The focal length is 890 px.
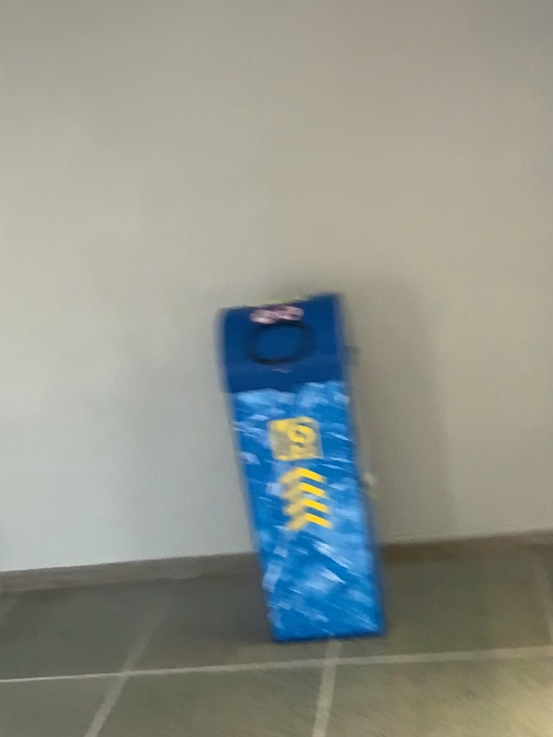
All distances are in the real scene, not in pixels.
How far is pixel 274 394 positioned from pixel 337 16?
1.27 m

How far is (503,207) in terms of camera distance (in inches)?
117

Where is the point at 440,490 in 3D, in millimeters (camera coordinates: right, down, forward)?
(601, 444, 3265)

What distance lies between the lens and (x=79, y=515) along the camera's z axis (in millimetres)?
3548

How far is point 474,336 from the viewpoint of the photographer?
122 inches

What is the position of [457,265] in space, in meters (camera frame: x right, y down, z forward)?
(0.62, -0.35, 3.05)

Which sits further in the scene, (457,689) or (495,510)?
(495,510)

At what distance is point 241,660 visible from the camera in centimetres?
282

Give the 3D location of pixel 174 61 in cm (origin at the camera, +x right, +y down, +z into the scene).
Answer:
(-35, -106, 304)

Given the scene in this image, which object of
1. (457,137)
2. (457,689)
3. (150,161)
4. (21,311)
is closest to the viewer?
(457,689)

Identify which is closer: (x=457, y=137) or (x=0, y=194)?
(x=457, y=137)

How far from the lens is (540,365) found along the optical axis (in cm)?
308

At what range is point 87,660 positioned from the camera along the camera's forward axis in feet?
9.75

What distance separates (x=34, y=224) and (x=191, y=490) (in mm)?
1174

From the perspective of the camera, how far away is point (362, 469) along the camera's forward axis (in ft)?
10.8

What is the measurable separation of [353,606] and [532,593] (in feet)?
1.99

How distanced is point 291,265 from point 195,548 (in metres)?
1.19

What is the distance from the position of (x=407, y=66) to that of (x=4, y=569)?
2.52 m

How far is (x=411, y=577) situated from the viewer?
3179mm

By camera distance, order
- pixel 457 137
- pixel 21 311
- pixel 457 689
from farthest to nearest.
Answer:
pixel 21 311 → pixel 457 137 → pixel 457 689

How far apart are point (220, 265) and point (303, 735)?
160 cm

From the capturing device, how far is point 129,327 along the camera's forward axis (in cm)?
331
